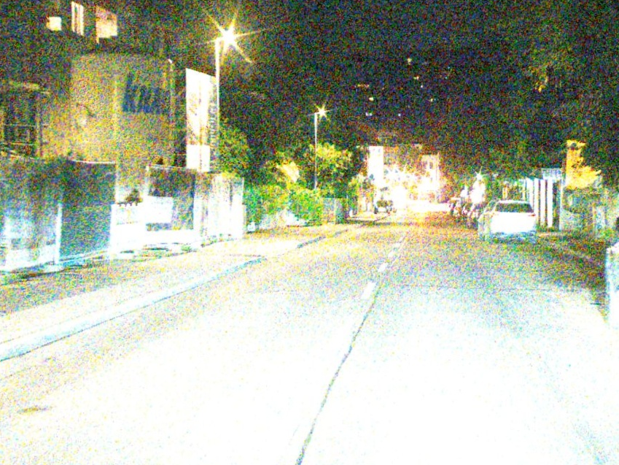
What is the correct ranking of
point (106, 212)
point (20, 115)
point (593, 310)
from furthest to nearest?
point (20, 115), point (106, 212), point (593, 310)

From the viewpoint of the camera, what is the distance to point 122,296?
17.3m

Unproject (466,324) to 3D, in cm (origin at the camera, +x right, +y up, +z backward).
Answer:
(184, -103, -1371)

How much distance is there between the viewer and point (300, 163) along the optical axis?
71511mm

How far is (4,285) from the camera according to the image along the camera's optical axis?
18556 millimetres

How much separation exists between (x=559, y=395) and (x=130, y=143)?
2225cm

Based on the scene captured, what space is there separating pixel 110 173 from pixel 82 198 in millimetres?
2054

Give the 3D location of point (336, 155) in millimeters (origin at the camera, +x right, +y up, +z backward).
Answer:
(1585, 4297, -69525)

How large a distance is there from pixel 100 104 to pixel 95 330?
53.9 ft

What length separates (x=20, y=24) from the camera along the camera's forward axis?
35536 millimetres

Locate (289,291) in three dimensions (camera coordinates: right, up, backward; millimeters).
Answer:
(-315, -888, -18953)

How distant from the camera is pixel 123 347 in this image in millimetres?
12423

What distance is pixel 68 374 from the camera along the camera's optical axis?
1058cm

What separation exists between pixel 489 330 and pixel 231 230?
2658cm

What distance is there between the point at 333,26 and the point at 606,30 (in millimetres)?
50546

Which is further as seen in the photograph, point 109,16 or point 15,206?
point 109,16

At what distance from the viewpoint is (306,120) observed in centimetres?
7272

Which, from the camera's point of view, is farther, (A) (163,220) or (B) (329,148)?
(B) (329,148)

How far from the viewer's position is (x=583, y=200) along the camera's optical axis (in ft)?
161

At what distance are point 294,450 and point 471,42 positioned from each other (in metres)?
67.2

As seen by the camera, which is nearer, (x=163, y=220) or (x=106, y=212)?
(x=106, y=212)

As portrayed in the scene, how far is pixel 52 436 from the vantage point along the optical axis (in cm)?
781

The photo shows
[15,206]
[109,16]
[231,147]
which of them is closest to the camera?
[15,206]
